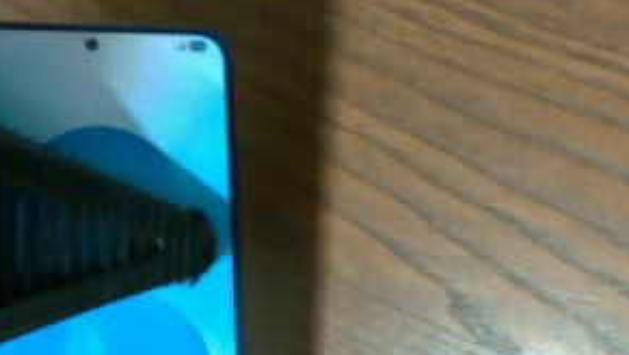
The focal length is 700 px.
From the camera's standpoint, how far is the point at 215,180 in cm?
21.7

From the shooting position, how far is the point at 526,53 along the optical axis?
0.201 m

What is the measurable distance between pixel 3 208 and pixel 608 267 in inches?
6.43

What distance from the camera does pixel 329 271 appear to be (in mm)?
242

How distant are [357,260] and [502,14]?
0.091 m

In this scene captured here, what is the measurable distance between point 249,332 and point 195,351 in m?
0.043

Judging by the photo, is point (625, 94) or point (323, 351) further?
point (323, 351)

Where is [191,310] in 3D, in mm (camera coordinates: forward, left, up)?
(221, 37, -41)

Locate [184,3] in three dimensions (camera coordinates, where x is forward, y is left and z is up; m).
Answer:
(0.283, 0.047, 0.065)

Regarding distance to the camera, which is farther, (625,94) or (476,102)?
(476,102)

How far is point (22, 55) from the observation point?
20.7cm

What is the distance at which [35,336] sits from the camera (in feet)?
0.711

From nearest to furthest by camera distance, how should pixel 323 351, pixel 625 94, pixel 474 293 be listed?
pixel 625 94
pixel 474 293
pixel 323 351

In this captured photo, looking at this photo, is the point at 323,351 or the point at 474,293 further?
the point at 323,351

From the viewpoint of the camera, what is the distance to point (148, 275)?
0.209m

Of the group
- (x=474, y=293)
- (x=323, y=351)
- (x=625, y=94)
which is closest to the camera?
(x=625, y=94)

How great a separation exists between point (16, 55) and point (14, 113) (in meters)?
0.016

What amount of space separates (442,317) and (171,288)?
84 mm

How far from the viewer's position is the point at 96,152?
0.698 ft

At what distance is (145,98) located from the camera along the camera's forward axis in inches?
8.35

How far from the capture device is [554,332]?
7.64 inches

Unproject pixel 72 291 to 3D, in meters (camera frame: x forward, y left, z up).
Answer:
(0.201, 0.065, -0.032)
